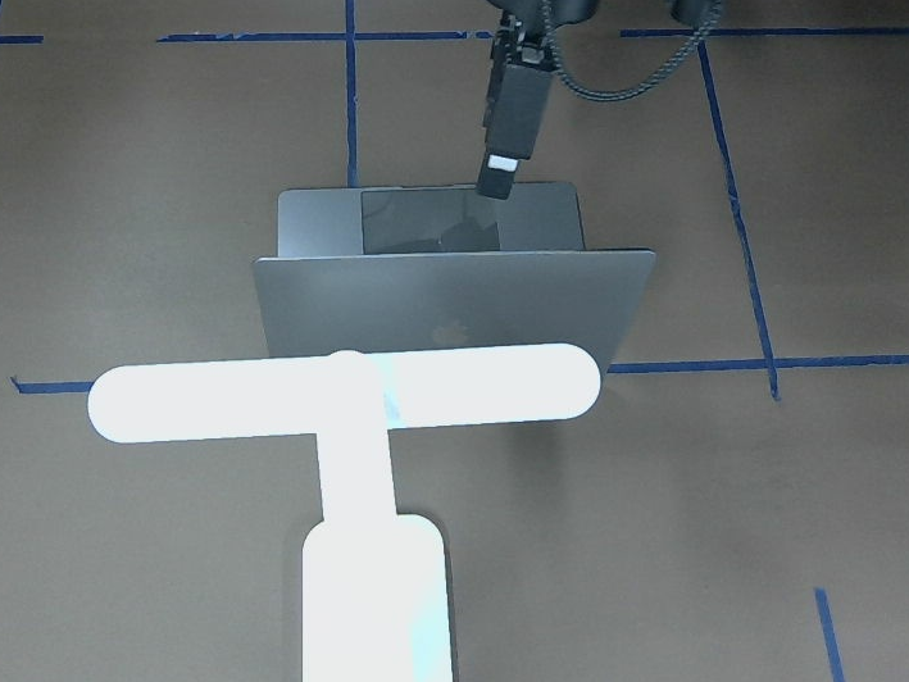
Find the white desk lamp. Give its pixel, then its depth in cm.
(376, 640), 42.4 cm
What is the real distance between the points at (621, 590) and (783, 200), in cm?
44.0
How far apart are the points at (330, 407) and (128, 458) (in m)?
0.403
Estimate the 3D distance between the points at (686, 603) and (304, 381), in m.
0.469
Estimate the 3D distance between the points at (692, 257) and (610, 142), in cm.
15.4
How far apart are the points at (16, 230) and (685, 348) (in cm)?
67.0
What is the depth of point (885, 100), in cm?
100.1
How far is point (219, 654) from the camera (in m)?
0.735
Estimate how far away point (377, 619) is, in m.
0.427
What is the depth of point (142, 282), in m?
0.865
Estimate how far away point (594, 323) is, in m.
0.740
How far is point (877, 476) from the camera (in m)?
0.817
